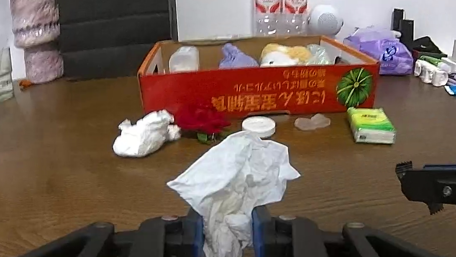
[request] Which of the purple cloth pouch at (234, 58) or the white tissue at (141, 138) would come nearer the other if slid leftward in the camera's view?
[reply] the purple cloth pouch
[request] If a scanner bar swept this photo starting at its right side, which would it pass over sooner, the white tissue or the purple drawstring pouch at (378, 43)?
[reply] the purple drawstring pouch
[request] Does the left side of the frame lie nearer to the purple drawstring pouch at (378, 43) than the right side does?
[reply] no
[request] Which direction should the dark red rose at (204, 119) be pushed, toward the camera or away from the camera, so it ends up the same distance from the lens as the purple drawstring pouch at (378, 43)?
[reply] away from the camera
